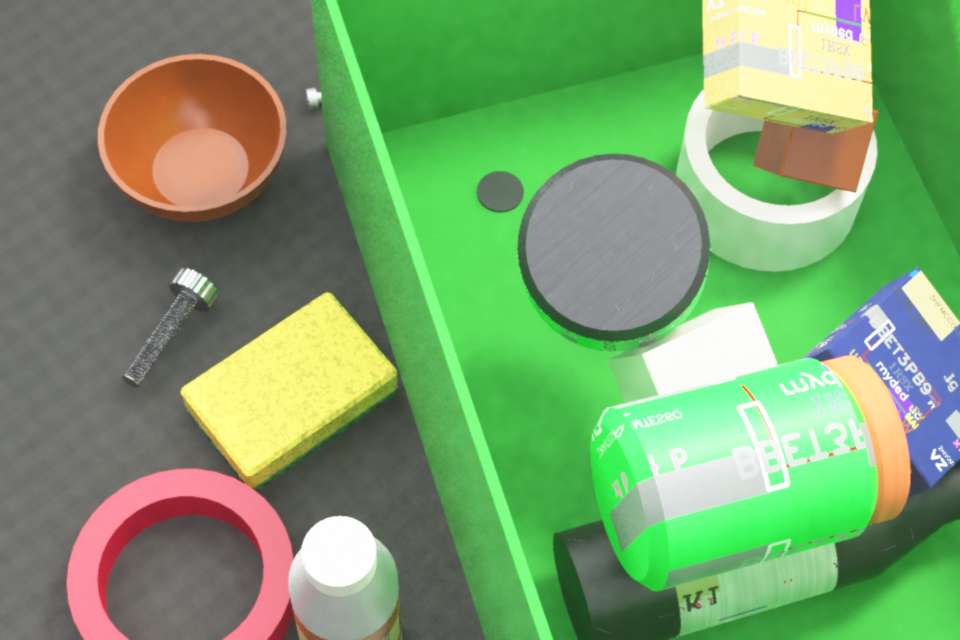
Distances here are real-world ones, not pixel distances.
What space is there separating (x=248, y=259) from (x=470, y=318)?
4.72 inches

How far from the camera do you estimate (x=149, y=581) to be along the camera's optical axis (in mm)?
857

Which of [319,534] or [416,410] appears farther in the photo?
[416,410]

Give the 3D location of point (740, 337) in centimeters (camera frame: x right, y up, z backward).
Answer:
(11.6, -0.8, -81.4)

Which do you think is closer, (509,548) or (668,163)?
(509,548)

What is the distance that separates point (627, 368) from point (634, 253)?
54 millimetres

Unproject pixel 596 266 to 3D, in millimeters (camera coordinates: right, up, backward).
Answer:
(51, 23, -797)

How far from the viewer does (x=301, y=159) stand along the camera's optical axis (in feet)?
3.175

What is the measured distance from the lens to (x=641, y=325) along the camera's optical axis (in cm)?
79.1

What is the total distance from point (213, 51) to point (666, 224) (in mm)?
322

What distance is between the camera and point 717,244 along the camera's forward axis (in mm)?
929

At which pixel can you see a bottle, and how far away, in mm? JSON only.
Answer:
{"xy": [344, 585], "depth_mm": 736}

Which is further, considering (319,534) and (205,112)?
(205,112)

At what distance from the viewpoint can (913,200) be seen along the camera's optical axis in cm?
95.9

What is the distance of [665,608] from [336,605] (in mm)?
149

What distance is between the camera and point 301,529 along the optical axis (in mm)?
871

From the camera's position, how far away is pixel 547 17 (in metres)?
0.927

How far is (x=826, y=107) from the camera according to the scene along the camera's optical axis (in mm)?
840

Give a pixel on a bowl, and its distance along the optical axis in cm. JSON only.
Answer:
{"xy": [193, 137], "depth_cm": 96.8}
